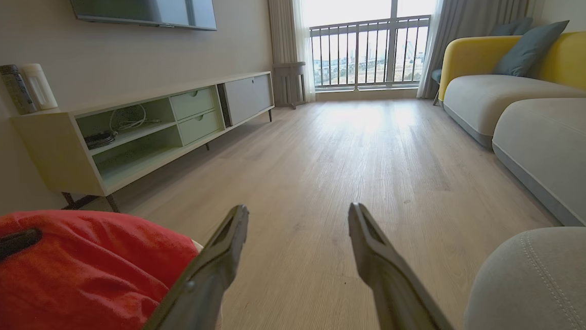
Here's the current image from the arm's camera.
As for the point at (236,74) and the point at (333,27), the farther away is the point at (333,27).
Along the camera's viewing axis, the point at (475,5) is 277 centimetres out.
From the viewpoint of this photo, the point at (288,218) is 109 centimetres away.
